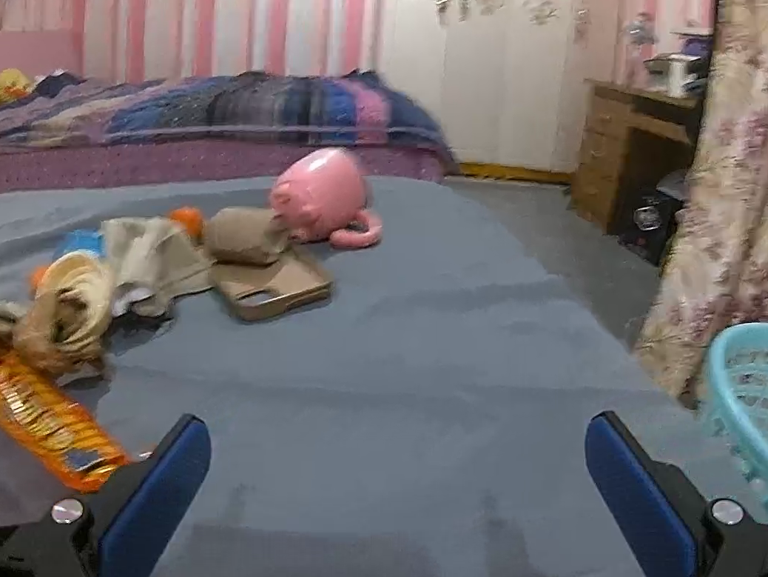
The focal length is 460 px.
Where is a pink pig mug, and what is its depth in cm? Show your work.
Location: (321, 195)
Edge pixels: (301, 159), (345, 248)
Apparent size = sqrt((345 - 301)**2 + (248 - 159)**2) = 99 px
Physical size ~ 9.1 cm
Distance from the camera = focal length * physical size / apparent size = 460 * 9.1 / 99 = 42.3 cm
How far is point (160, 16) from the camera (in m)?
2.522
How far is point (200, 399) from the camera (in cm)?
22.0
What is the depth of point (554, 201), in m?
2.505
